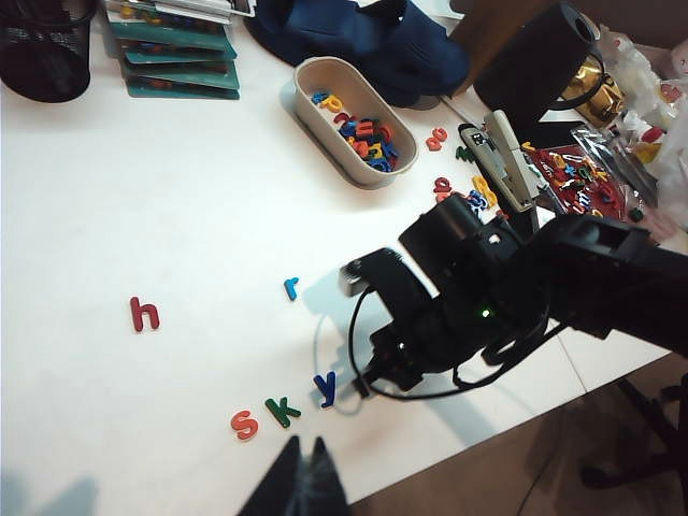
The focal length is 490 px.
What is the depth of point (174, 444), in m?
0.409
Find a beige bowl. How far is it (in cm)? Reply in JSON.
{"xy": [318, 74], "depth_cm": 65.8}
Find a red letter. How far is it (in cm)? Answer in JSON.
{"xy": [247, 427], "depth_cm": 43.9}
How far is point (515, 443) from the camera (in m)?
1.397
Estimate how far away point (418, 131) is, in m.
0.747
